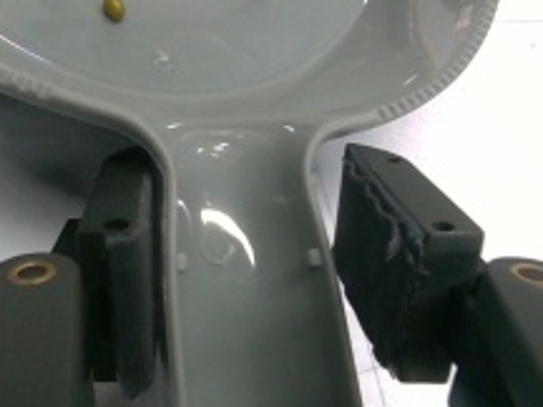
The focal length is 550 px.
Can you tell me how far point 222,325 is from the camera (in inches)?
3.17

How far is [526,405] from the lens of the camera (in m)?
0.06

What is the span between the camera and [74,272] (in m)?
0.07

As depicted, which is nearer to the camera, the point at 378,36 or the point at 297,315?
the point at 297,315

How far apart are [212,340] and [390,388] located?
0.07 meters

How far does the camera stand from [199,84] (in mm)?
114

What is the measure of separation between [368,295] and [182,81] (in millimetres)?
58

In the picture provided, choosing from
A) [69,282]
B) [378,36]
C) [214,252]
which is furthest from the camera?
[378,36]

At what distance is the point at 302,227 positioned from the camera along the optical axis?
3.56 inches

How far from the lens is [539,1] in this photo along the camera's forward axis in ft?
0.65

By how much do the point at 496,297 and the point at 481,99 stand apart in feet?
0.38

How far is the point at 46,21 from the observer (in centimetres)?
10.3

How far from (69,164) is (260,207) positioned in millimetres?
46

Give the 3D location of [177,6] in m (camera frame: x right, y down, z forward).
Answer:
(-0.020, -0.042, 0.118)

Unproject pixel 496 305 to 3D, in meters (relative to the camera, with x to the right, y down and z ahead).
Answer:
(0.027, 0.012, 0.068)

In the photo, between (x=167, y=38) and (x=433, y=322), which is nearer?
(x=433, y=322)

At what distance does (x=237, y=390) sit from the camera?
3.01 inches

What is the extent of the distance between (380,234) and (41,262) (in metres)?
0.05

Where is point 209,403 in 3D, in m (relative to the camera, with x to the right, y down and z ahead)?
(-0.009, 0.028, 0.074)

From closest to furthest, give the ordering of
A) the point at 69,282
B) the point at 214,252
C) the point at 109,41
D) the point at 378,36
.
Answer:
the point at 69,282 → the point at 214,252 → the point at 109,41 → the point at 378,36

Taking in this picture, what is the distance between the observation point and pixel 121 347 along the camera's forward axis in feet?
0.24

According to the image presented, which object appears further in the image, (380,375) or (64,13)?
(380,375)

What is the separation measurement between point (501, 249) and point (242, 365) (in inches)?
4.01
